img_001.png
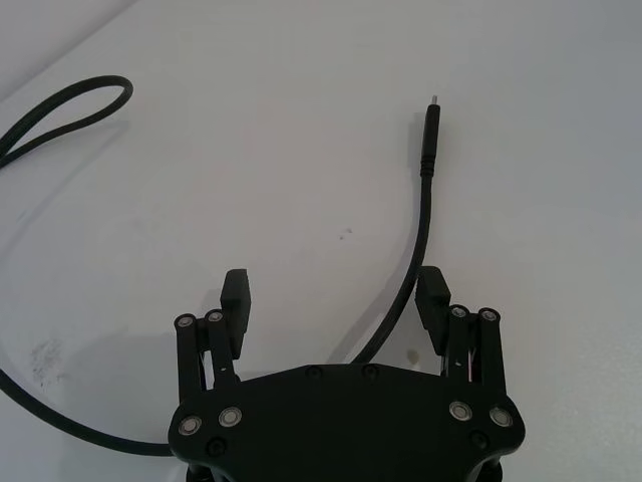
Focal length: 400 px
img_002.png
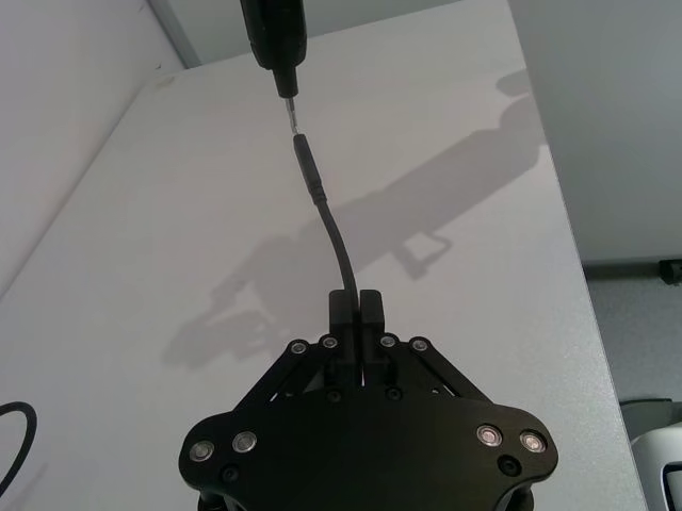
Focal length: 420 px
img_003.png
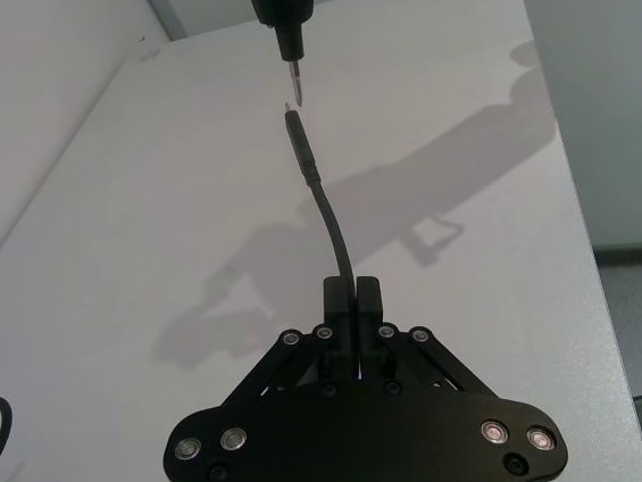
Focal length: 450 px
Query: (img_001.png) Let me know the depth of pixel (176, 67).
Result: 28.3cm
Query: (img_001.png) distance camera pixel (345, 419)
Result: 9.5cm
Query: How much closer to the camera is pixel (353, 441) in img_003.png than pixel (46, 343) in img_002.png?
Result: 28.4cm
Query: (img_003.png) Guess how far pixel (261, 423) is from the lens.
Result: 10.6cm
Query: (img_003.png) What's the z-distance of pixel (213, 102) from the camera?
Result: 62.1cm
